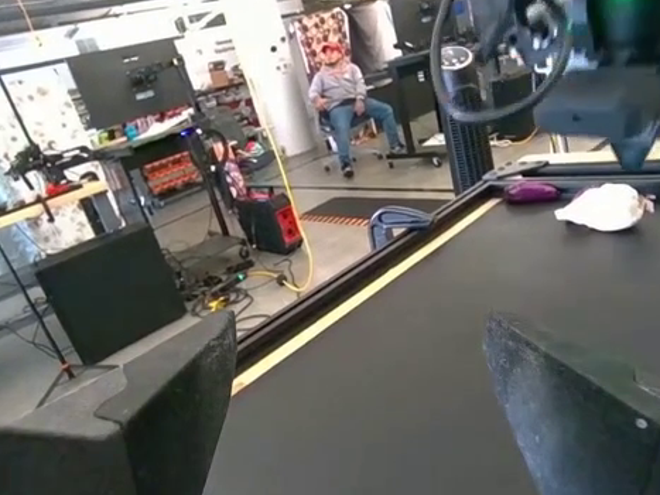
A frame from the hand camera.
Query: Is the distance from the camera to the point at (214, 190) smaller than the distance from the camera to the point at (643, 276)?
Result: Nope
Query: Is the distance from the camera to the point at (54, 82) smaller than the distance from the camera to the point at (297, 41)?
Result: Yep
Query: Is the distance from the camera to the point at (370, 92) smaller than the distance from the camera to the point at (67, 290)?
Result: Nope
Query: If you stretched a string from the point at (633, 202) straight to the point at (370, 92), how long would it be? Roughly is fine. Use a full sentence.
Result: Measured in 3D, the distance from the point at (633, 202) to the point at (370, 92) is 3.7 meters.
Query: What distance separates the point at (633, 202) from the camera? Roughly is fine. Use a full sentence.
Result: The estimated depth of the point at (633, 202) from the camera is 0.4 meters.
